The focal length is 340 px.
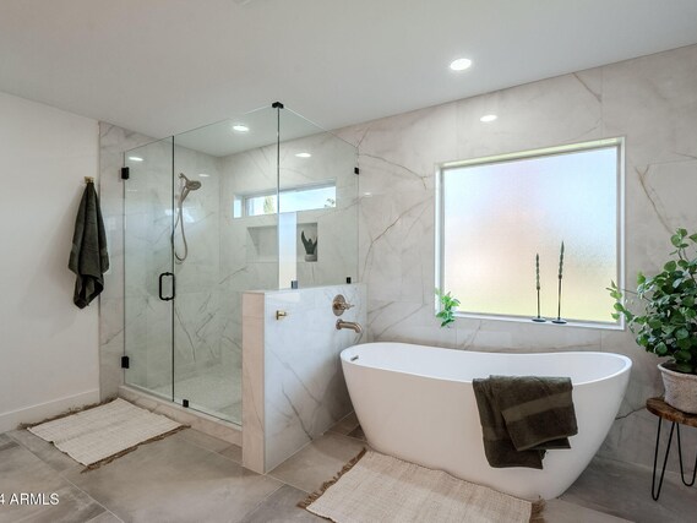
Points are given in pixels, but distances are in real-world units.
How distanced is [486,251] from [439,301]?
1.74 feet

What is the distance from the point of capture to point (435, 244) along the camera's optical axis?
2.61m

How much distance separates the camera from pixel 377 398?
1971mm

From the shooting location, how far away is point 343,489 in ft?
5.76

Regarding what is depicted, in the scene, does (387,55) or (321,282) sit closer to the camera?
(387,55)

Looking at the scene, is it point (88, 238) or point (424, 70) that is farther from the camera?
point (88, 238)

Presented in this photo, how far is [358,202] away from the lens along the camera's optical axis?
2.93 metres

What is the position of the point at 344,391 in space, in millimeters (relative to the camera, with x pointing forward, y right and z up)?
(2682, -23, -1027)

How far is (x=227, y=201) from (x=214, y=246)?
0.37 metres

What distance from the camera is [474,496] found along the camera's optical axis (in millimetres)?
1650

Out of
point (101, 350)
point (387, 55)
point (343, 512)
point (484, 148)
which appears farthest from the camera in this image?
point (101, 350)

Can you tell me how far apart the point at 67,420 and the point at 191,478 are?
1402 mm

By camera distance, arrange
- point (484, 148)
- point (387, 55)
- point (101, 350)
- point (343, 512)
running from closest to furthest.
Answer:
1. point (343, 512)
2. point (387, 55)
3. point (484, 148)
4. point (101, 350)

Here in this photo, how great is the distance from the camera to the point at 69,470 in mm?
1965

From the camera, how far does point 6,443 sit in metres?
2.29

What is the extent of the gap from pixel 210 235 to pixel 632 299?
2895 millimetres

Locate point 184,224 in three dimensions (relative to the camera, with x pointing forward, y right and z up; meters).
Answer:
(2.81, -1.33, 0.30)

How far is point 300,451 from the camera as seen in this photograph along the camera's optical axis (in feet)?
7.08

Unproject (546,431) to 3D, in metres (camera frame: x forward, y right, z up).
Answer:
(1.49, 0.90, -0.77)

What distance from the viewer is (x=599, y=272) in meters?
2.15

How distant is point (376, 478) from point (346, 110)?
99.3 inches

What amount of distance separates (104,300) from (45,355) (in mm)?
545

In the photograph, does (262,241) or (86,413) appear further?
(86,413)
